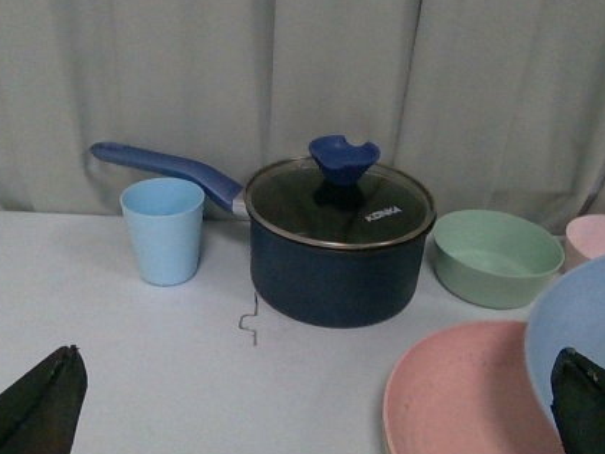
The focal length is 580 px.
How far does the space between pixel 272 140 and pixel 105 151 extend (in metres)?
0.170

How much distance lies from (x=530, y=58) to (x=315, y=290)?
11.53 inches

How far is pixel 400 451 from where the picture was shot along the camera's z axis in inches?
14.74

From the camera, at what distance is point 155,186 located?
1.781ft

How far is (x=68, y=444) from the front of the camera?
9.1cm

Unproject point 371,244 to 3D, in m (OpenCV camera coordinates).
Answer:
(0.053, 0.014, 0.458)

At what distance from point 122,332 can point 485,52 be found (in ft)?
1.320

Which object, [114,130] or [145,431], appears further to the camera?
[114,130]

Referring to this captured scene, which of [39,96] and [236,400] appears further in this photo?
[39,96]

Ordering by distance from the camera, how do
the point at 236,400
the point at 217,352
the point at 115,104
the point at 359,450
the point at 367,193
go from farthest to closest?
1. the point at 115,104
2. the point at 367,193
3. the point at 217,352
4. the point at 236,400
5. the point at 359,450

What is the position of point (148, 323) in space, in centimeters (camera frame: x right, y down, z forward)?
(-13.6, 8.6, 49.8)

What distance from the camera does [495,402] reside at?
0.428 m

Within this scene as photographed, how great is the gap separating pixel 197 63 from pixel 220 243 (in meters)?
0.188

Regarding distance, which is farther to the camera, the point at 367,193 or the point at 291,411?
the point at 367,193

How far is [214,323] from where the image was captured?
50.4cm

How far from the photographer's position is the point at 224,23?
1.668 feet

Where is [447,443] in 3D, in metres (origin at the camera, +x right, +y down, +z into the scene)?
(0.097, 0.146, 0.394)

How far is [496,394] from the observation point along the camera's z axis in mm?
436

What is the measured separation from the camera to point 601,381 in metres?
0.092

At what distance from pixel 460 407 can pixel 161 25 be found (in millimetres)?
401

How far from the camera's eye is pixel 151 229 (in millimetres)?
495

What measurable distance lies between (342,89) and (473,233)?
20.7 centimetres

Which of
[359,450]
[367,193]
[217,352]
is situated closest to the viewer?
[359,450]
